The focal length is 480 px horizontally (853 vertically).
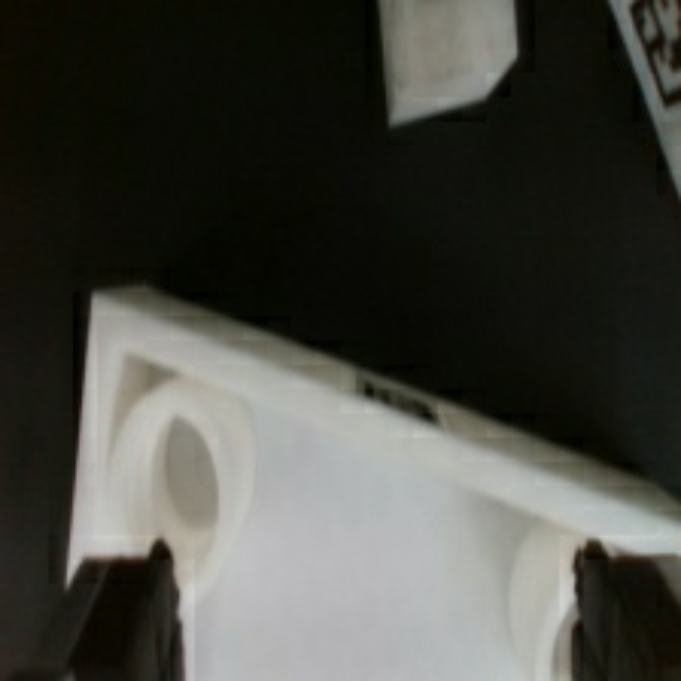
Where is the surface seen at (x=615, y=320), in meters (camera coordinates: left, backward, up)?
(-0.083, -0.148, 0.002)

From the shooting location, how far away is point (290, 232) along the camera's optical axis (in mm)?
149

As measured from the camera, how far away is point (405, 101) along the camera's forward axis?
0.132 metres

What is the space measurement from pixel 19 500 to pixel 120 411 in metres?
0.055

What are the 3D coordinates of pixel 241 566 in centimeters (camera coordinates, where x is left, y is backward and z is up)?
(3.3, -15.4, -4.2)

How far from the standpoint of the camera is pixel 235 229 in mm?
150

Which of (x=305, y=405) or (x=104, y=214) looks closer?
(x=305, y=405)

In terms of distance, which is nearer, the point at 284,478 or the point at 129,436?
the point at 129,436

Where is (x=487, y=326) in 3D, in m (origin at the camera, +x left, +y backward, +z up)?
(-0.044, -0.149, 0.001)

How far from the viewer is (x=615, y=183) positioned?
146mm

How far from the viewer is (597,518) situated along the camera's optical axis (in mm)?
122

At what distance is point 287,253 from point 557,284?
8.4 cm

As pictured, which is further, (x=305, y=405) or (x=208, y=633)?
(x=208, y=633)

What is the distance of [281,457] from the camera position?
0.152 m

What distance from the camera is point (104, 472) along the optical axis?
12.7cm

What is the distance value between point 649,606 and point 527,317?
82 millimetres

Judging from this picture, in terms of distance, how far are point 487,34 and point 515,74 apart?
1.30 inches

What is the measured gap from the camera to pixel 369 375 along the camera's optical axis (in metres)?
0.149

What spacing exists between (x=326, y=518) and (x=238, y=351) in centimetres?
4.5

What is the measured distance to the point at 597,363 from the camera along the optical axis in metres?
0.149

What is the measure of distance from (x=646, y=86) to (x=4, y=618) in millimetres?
223
